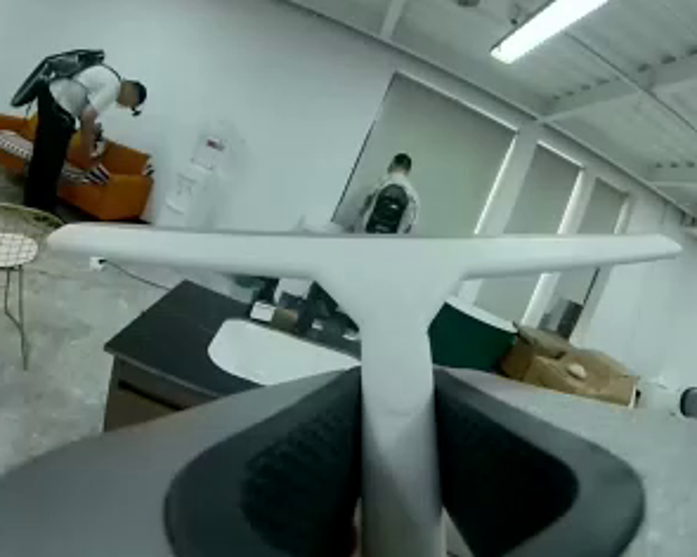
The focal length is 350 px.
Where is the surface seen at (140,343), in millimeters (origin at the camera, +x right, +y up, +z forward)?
(-433, -148, 715)

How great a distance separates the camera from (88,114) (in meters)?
2.11

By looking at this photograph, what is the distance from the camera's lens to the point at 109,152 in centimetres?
291.9

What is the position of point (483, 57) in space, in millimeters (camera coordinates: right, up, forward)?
(1244, 2028, 2728)

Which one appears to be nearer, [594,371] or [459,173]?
[594,371]

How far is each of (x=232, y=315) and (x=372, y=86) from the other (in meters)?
2.93

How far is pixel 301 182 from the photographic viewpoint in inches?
130.46

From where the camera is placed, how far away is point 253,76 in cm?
299.4

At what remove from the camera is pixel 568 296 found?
4134 mm

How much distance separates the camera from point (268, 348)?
3.333ft

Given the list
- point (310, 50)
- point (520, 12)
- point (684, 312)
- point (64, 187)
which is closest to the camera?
point (520, 12)

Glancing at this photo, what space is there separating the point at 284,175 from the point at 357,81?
1.18 metres

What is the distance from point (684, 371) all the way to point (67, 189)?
7189 mm

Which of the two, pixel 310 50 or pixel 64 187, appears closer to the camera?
pixel 64 187

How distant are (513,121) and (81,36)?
4.72 m

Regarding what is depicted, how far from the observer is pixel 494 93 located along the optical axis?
9.729ft

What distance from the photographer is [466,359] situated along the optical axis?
3.25 metres
